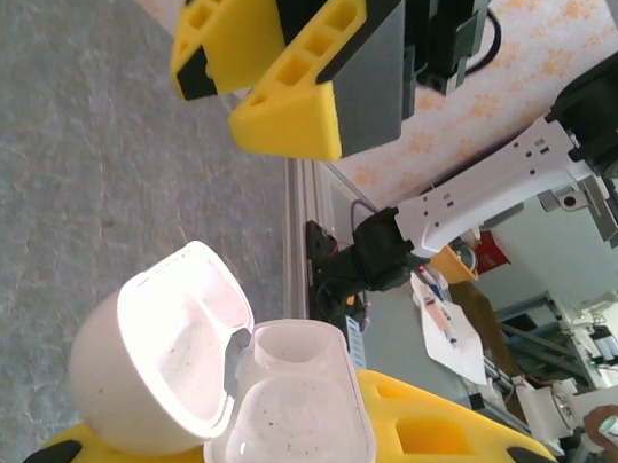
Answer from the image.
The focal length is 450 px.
distance camera to the spot at (273, 414) - 6 centimeters
the white charging case at (281, 434) depth - 6 centimeters
the spot at (593, 296)–the white charging case at (281, 434) distance - 400 centimeters
